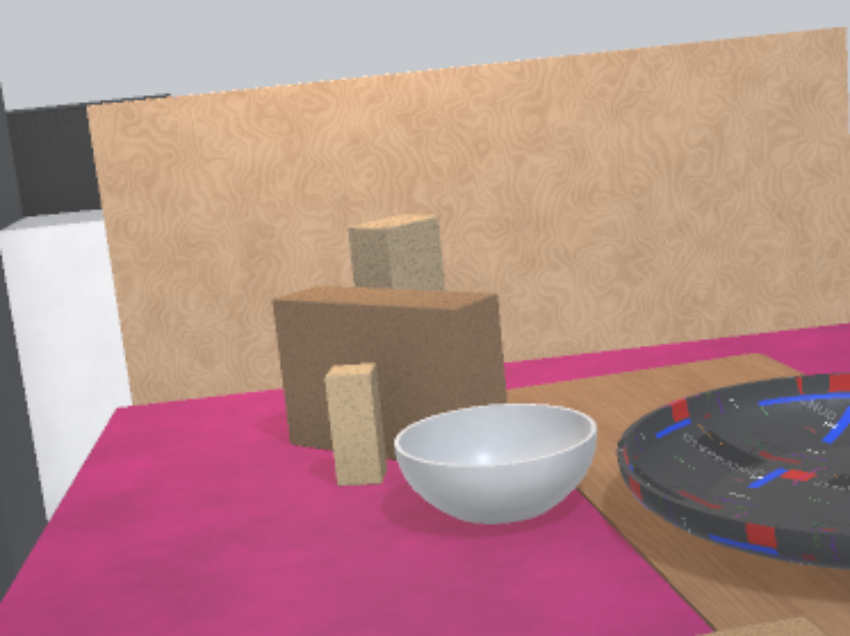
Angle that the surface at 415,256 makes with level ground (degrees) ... 90
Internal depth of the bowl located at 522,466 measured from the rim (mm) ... 37
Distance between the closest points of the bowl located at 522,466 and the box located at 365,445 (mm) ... 34
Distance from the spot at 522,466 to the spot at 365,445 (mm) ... 141
